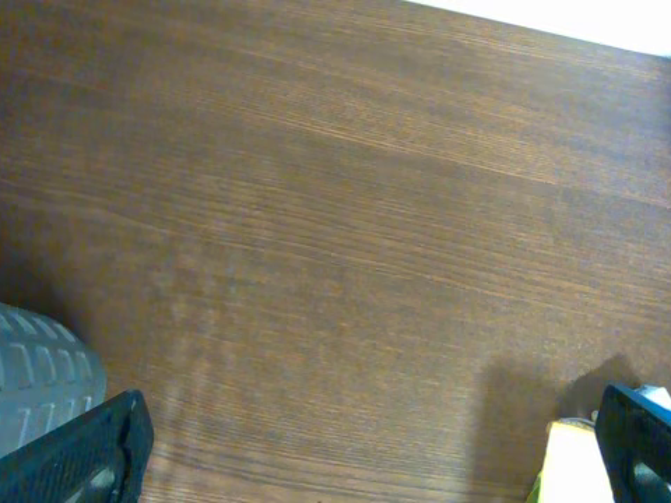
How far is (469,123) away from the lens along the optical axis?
1.266 ft

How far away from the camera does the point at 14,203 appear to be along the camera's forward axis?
1.225 ft

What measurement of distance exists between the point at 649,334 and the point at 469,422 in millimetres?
166

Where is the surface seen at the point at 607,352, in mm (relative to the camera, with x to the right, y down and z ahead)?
(216, 81, 340)

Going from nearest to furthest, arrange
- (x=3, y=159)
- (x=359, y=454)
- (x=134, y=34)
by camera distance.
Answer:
1. (x=359, y=454)
2. (x=3, y=159)
3. (x=134, y=34)

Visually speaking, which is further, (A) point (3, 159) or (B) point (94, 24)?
(B) point (94, 24)

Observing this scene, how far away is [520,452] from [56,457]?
332 millimetres

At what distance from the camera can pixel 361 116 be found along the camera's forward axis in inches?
15.30

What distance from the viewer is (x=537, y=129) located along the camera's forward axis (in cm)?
38.4

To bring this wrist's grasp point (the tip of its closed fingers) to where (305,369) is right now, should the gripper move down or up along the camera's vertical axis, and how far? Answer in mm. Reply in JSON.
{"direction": "down", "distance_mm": 54}

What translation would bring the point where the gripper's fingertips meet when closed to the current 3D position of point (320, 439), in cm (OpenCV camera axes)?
(-1.8, 10.2, 23.5)

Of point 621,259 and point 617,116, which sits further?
point 617,116

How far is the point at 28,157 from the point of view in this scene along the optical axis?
0.38m

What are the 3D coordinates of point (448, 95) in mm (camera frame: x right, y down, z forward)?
(100, -138, 393)

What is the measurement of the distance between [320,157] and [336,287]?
0.360 feet

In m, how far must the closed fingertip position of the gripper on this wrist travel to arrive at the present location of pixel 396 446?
0.26

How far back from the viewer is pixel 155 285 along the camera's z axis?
1.172ft

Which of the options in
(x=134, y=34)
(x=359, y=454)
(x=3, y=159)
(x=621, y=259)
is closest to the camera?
(x=359, y=454)

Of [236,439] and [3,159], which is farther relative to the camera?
[3,159]

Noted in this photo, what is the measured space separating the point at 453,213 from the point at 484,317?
0.290ft

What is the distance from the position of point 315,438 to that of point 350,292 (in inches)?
4.29

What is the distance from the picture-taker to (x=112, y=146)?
38.4cm

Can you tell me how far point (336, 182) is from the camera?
1.231 feet

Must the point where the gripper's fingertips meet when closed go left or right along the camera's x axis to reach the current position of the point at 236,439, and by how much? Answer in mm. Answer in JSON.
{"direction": "left", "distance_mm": 78}

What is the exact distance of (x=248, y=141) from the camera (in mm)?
384

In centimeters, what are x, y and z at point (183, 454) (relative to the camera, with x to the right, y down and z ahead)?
(-10.6, 14.3, 32.9)

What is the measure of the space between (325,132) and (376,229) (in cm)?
9.5
